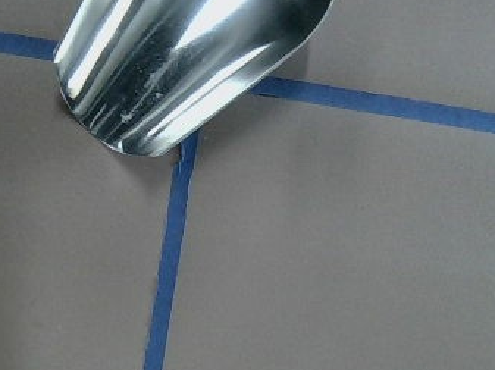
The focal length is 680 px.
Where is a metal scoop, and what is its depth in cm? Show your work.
Position in the image: (194, 9)
Edge pixels: (63, 38), (306, 38)
Apparent size = 306 − 63 = 243 px
True size ≈ 11.4 cm
Depth = focal length × true size ÷ apparent size = 680 × 11.4 ÷ 243 = 31.9 cm
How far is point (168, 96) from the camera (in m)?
0.324
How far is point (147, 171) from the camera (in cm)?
34.7
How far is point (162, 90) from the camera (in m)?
0.324
